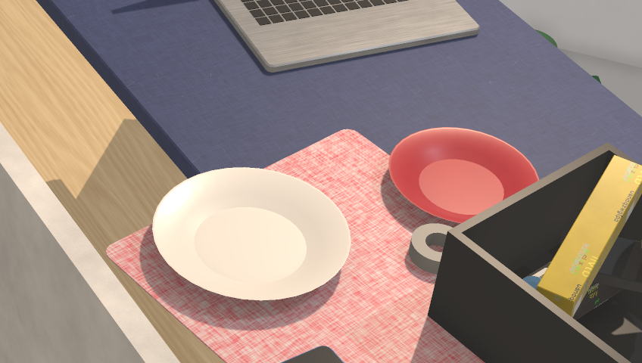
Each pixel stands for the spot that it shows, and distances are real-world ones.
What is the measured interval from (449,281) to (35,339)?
0.515 m

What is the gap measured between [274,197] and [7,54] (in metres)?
1.676

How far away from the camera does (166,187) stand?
2897 mm

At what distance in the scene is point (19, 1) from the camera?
10.945 ft

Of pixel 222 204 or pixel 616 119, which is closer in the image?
pixel 222 204

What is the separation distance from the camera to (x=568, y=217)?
1.634 metres

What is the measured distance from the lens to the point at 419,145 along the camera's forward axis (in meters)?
1.746

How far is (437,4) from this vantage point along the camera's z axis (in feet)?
6.580

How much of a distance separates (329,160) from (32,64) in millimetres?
1578

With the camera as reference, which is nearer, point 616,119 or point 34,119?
point 616,119

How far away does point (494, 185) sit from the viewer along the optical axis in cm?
172.3

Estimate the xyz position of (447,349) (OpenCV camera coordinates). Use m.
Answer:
(0.130, 0.173, 1.511)

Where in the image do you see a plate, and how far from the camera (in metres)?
(251, 234), 1.605 metres

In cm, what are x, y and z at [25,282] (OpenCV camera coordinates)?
(-22.3, 7.6, 110.3)

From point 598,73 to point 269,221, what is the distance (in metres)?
1.357

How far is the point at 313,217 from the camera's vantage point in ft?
5.337

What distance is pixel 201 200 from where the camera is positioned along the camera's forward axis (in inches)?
64.02

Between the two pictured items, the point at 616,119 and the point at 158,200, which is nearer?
the point at 616,119
